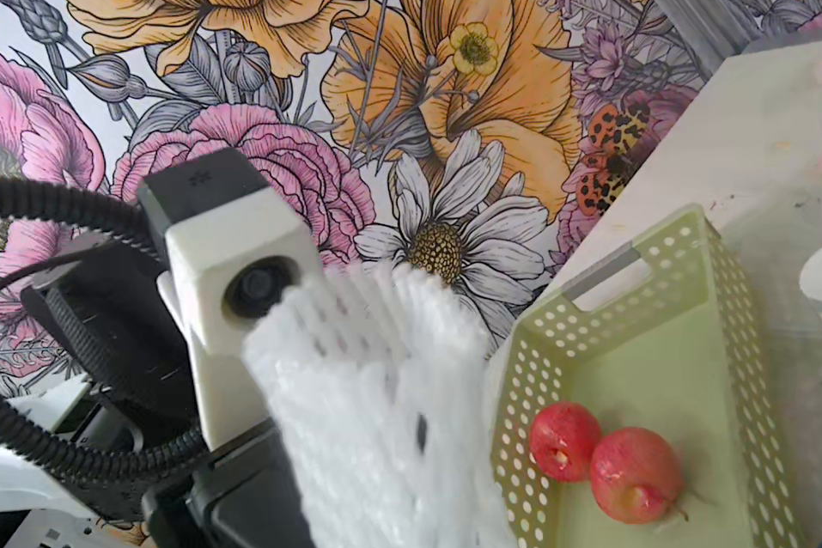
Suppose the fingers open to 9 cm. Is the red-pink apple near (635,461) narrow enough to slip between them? yes
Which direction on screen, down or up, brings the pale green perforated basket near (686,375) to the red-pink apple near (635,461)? down
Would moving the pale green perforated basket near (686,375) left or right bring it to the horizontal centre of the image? left
